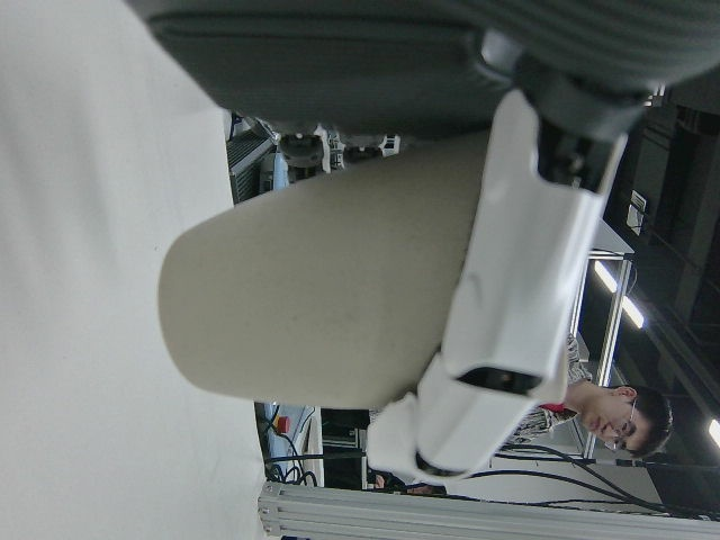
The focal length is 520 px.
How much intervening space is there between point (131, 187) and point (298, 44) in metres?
0.310

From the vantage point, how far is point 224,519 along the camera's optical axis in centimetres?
55.3

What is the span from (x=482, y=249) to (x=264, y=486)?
0.686 meters

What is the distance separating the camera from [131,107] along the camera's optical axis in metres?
0.352

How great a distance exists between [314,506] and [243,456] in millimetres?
139

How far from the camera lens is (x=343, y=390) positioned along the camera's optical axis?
0.392 feet

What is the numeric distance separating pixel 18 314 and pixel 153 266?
0.432 ft

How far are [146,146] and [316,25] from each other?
33.1 centimetres

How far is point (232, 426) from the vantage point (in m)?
0.564

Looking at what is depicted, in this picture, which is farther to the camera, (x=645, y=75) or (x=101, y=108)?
(x=101, y=108)

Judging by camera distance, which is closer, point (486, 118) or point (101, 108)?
point (486, 118)

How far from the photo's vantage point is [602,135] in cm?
7.6

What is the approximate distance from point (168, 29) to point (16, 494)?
27.7cm

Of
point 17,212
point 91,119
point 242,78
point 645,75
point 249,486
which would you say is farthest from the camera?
point 249,486

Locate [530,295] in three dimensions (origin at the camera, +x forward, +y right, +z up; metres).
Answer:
(0.086, 0.028, -0.005)

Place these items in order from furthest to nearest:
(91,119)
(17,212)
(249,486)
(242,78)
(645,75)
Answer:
(249,486)
(91,119)
(17,212)
(242,78)
(645,75)

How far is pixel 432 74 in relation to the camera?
8.8 centimetres

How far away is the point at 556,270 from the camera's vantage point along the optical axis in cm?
8.4

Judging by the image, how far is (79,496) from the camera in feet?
1.026

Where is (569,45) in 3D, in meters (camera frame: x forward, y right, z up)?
(0.067, 0.027, 0.029)

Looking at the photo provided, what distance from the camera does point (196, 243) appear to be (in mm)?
133

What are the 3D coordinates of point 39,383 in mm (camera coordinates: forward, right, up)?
(278, -172, -62)

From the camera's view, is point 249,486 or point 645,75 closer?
point 645,75
